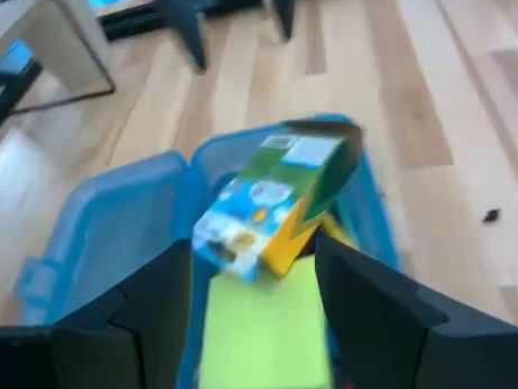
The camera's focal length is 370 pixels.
Input: Are you pointing at the box seen at column 254, row 228 closely enough that the miss is under 3.5cm? Yes or no?
Output: no
Input: Tell me how far into the scene the box seen at column 254, row 228 sits, measured from the camera.
Output: 23.2cm from the camera.
Input: Is the small black scrap seen at column 492, row 215 at a distance of less than 32cm from the tips of the gripper fingers? Yes or no?
Output: yes
